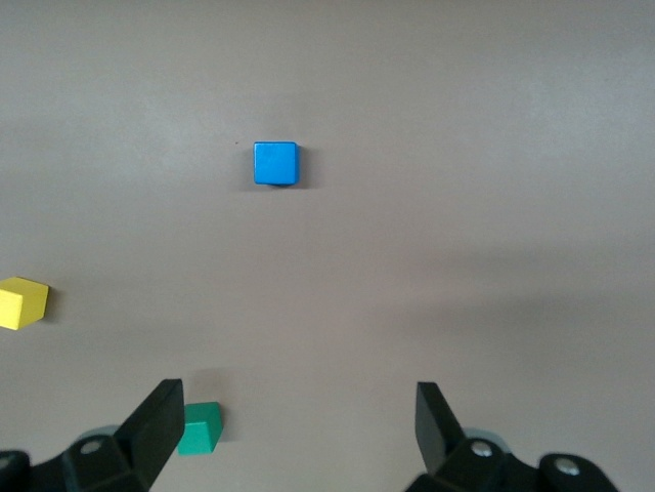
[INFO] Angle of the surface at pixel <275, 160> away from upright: 88°
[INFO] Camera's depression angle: 80°
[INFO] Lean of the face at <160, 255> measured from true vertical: 90°
